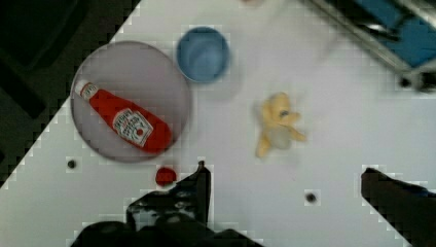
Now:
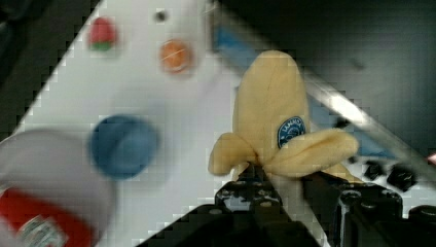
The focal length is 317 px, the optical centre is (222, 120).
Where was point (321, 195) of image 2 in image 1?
on the gripper
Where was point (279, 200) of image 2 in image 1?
on the gripper
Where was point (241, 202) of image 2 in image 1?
on the gripper
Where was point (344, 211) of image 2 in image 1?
on the gripper
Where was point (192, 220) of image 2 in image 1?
on the gripper
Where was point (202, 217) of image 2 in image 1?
on the gripper
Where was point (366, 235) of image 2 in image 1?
on the gripper
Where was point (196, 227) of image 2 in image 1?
on the gripper
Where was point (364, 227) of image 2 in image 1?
on the gripper
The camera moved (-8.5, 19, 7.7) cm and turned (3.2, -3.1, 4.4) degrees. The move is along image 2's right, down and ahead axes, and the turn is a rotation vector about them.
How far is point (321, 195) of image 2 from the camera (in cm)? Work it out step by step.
Match in image 1: it moves with the camera, so can't triangulate
Depth ~ 14.4 cm
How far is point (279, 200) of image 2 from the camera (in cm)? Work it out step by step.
Match in image 1: it moves with the camera, so can't triangulate
Depth ~ 12.1 cm
